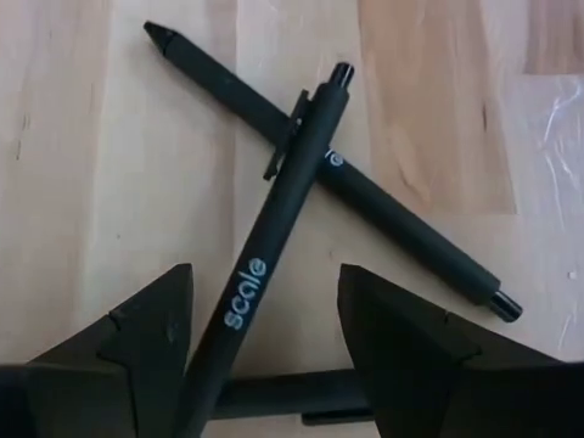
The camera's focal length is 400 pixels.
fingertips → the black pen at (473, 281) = 5.5 centimeters
